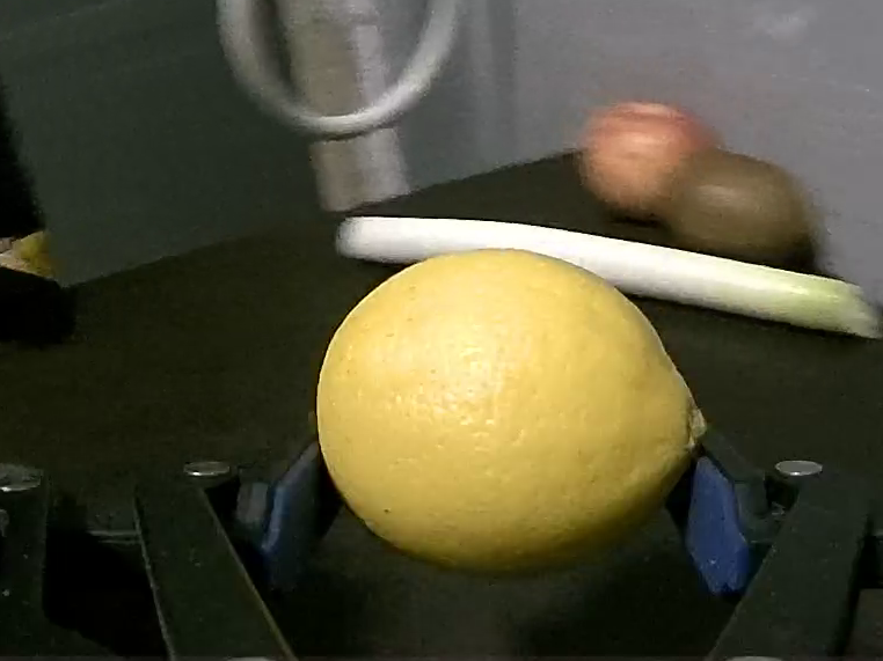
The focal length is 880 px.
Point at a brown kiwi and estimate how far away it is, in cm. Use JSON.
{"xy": [735, 205], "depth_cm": 36.5}
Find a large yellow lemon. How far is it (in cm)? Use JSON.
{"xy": [509, 415], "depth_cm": 11.5}
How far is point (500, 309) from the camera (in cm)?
12.3
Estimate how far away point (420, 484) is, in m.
0.116
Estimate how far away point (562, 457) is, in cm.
11.4
